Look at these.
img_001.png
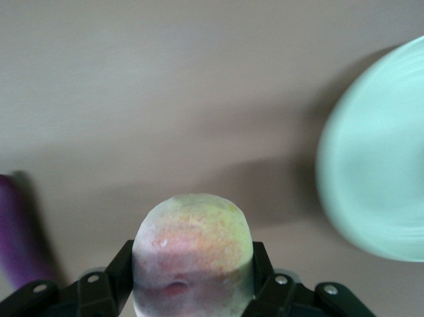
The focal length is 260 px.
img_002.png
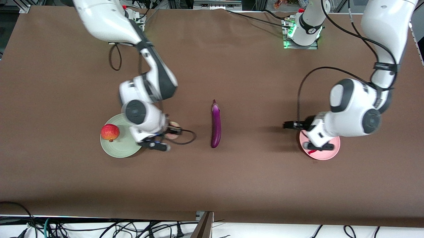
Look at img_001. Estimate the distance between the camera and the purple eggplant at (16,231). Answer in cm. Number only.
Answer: 28.9
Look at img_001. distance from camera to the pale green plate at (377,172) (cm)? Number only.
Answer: 25.6
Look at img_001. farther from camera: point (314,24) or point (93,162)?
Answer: point (93,162)
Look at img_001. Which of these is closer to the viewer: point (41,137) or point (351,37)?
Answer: point (351,37)
